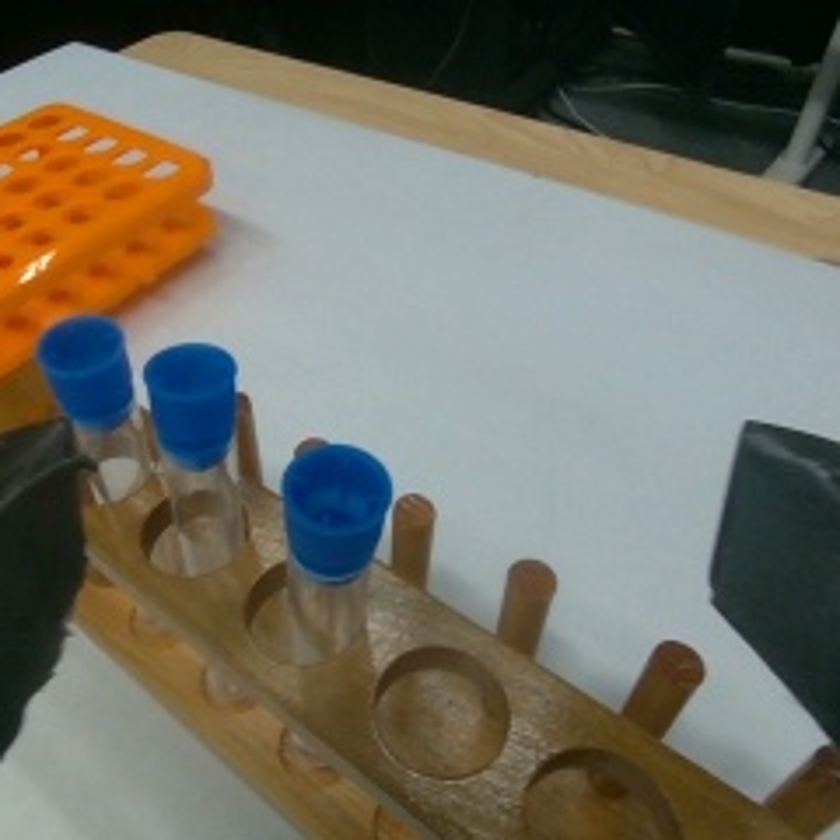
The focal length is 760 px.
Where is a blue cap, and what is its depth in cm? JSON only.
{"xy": [334, 481], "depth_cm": 11.5}
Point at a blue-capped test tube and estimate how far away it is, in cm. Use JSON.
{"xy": [82, 344], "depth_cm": 14.1}
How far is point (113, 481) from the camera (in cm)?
16.1
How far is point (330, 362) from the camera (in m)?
0.318
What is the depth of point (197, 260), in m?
0.376
